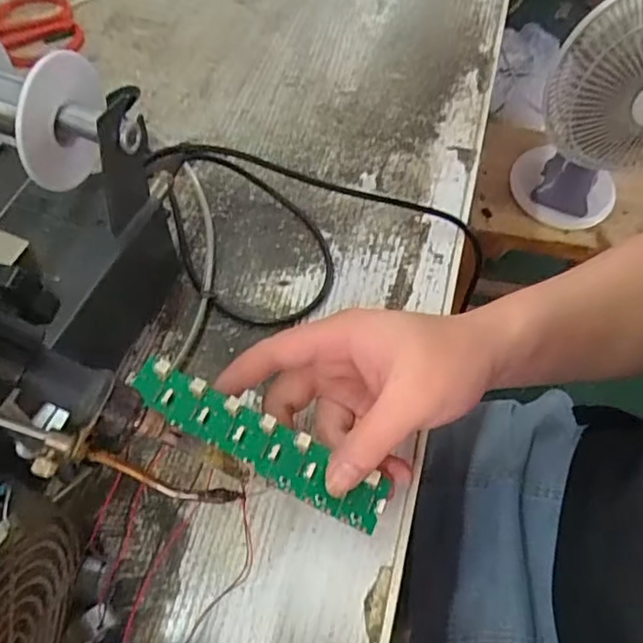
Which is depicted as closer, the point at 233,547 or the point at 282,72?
the point at 233,547

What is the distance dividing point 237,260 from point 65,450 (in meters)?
0.216

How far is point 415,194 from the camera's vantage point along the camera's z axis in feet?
1.408

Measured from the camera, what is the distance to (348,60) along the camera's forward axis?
1.630 ft

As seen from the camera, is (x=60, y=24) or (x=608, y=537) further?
(x=60, y=24)

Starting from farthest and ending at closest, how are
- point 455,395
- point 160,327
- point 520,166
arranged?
point 520,166 → point 160,327 → point 455,395

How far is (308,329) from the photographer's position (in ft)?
0.951

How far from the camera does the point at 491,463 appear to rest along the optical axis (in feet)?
1.442

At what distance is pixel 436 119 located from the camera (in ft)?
1.537

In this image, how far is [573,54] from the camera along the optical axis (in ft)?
2.087

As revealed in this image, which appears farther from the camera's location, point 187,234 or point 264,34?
point 264,34

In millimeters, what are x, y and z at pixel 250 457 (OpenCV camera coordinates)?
(-35, 67, 274)

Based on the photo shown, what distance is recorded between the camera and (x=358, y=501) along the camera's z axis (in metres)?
0.277

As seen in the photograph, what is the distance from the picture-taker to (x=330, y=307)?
1.243ft

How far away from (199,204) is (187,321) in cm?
9.7

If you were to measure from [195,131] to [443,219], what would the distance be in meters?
0.200

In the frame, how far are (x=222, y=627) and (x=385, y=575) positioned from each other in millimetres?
88

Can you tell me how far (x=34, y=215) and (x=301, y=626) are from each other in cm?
26.2

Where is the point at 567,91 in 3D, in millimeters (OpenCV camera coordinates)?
(262, -242, 647)

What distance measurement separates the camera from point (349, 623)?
0.909 ft

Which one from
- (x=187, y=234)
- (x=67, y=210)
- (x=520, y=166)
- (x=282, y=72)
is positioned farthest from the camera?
(x=520, y=166)

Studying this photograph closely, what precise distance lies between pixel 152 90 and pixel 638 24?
50.2 cm

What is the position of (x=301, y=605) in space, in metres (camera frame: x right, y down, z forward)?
(-0.011, 0.147, 0.281)
